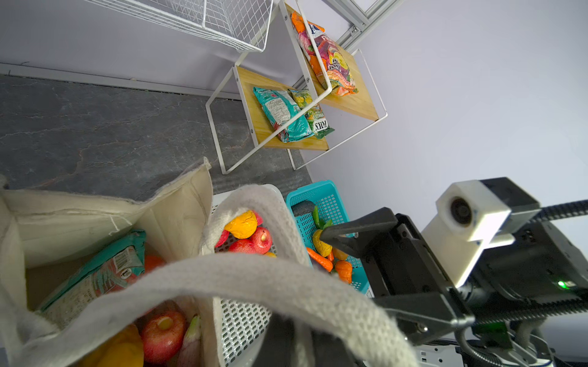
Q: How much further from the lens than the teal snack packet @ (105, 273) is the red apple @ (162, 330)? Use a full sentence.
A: The camera's distance to the red apple @ (162, 330) is greater than its distance to the teal snack packet @ (105, 273) by 5 cm.
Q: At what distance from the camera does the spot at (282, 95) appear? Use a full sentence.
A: From where the picture was taken, the spot at (282, 95) is about 52 cm away.
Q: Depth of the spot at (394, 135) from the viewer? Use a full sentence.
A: Relative to the camera, the spot at (394, 135) sits at a depth of 68 cm.
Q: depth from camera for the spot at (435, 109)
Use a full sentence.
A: The spot at (435, 109) is at a depth of 60 cm.
